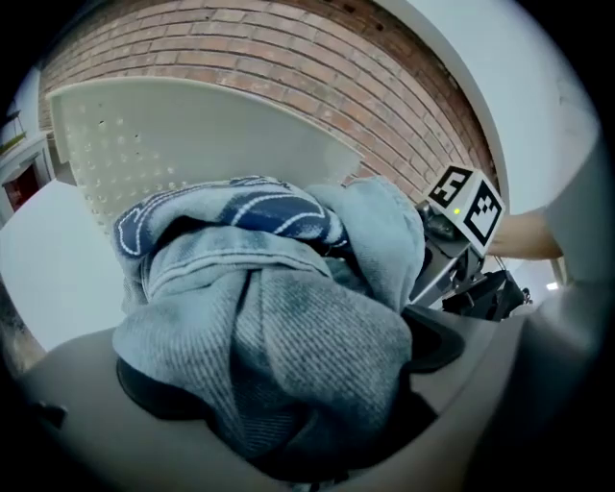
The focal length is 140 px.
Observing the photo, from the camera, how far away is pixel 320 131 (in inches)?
4.87

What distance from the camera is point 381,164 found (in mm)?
509

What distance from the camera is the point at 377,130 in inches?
16.48

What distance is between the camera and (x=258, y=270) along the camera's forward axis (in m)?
0.08

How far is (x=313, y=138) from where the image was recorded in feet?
0.42

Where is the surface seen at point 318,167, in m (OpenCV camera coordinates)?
(0.016, -0.092, 0.166)

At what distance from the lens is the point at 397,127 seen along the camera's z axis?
404mm

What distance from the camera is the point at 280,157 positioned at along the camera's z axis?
12.6 centimetres

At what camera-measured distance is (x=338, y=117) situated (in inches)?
15.52

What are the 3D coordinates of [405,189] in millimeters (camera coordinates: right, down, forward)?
(473, -250, 585)

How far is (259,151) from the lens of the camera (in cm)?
10.9

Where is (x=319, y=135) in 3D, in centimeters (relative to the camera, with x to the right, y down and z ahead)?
(1.5, -10.9, 12.9)
